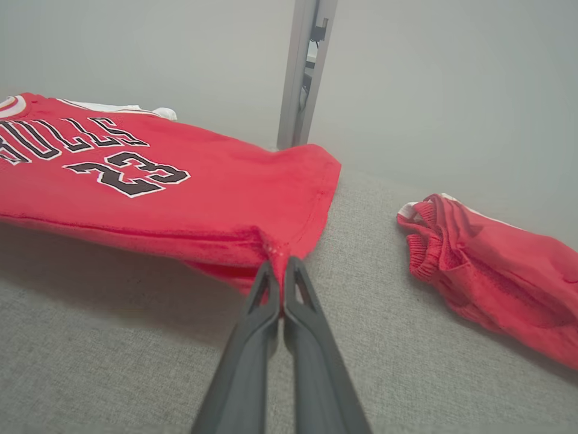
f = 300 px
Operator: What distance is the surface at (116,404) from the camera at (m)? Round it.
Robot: Looks like 0.13 m.
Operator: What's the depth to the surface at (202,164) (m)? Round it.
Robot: That's 0.31 m.
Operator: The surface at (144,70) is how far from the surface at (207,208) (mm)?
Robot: My estimate is 622 mm.
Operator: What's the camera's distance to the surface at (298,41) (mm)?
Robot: Depth: 590 mm.
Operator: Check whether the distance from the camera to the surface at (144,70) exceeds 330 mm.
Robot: yes
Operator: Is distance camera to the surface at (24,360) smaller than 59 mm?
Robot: no
